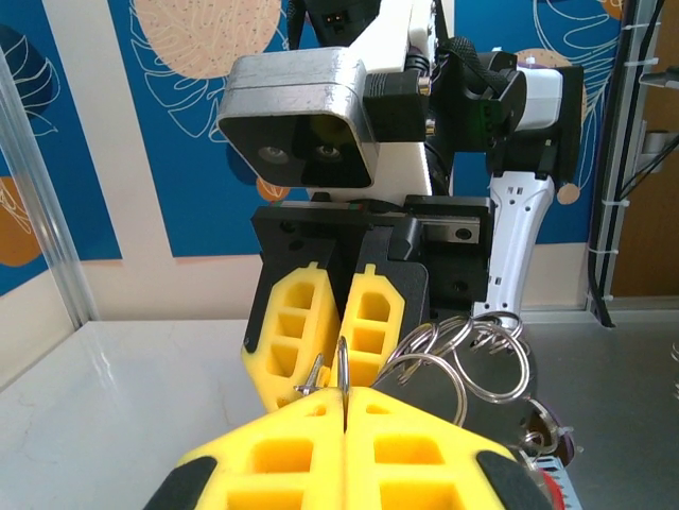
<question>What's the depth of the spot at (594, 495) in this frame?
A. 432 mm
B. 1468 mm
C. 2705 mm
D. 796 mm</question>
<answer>A.</answer>
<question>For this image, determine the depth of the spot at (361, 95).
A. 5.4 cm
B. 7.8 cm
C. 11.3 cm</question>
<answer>C.</answer>
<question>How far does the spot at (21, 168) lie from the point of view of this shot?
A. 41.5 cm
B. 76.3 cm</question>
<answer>B.</answer>
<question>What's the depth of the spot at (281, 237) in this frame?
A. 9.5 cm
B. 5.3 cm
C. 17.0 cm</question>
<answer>C.</answer>
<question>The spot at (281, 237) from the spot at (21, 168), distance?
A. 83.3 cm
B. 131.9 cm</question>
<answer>A.</answer>
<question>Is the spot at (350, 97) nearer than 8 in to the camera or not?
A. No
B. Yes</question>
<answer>B.</answer>
